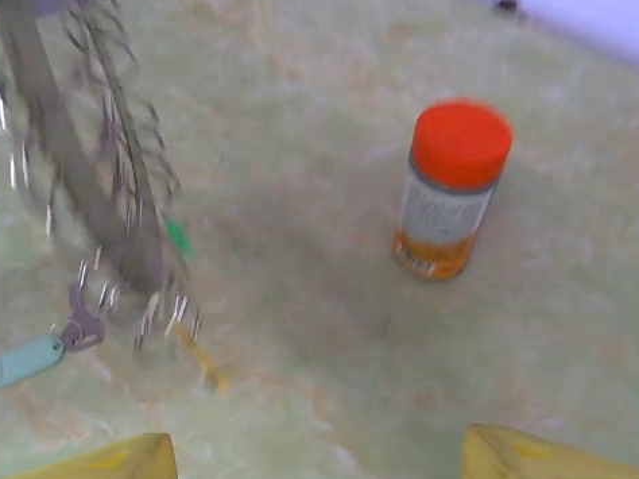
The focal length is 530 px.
**Question:** left/right distance from the fingertips to the keys at (26, 359)
(Unit: cm) No need to be exact. Format: JSON Use signs: + is right.
**Answer:** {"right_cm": -18}

**Question:** By how much should the gripper move forward to bring its tips level with the keys at (26, 359) (cm)? No need to be exact. Format: JSON
**Answer:** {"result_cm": 19}

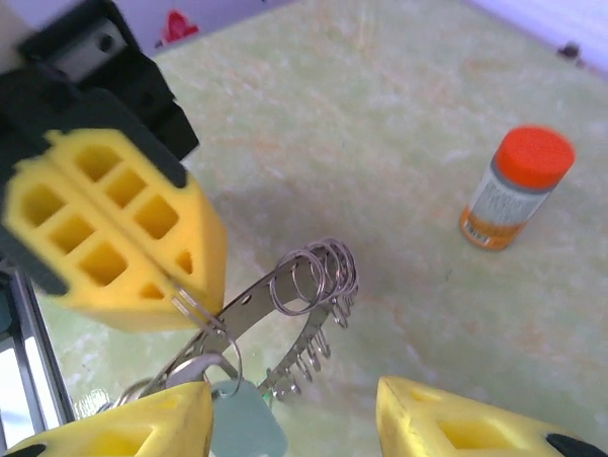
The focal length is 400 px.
**Question:** left/right distance from the fingertips to the small orange-capped bottle at (517, 186)
(Unit: cm) No need to be exact. Format: JSON Count right as positive.
**Answer:** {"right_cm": 18}

**Question:** By how much should the gripper move forward to bring its tips level with the small orange-capped bottle at (517, 186) (cm)? No need to be exact. Format: JSON
**Answer:** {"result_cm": 22}

